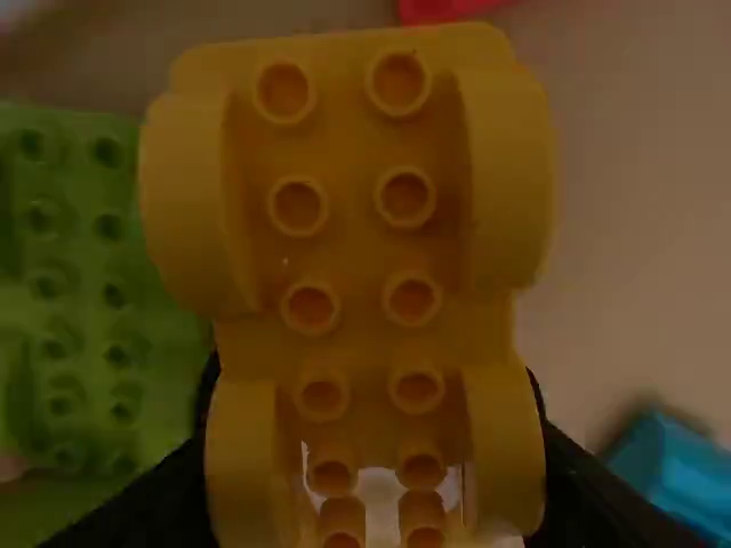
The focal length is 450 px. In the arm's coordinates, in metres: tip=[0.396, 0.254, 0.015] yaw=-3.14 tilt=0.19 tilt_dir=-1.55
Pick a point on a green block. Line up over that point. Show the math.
Green block: at (74, 285)
Going straight down, the gripper lands at: (377, 365)
Gap right in the image: about -0.067 m
Gap up in the image: about 0.031 m
Image right, in the arm's axes = (cos(yaw), sin(yaw)) = (cos(-3.14), sin(-3.14)) = (-1.000, -0.002)
Image up, in the arm's axes = (-sin(yaw), cos(yaw)) = (0.002, -1.000)
Move = gap right * image right + gap up * image up = -0.067 * (-1.000, -0.002) + 0.031 * (0.002, -1.000) = (0.067, -0.031) m
Goal = tip + move = (0.396, 0.254) + (0.067, -0.031) = (0.463, 0.223) m
Length of the move = sqrt(0.067^2 + (-0.031)^2) = 0.074 m
Lined up to begin with (within 0.02 m)? 0.074 >= 0.02, so no
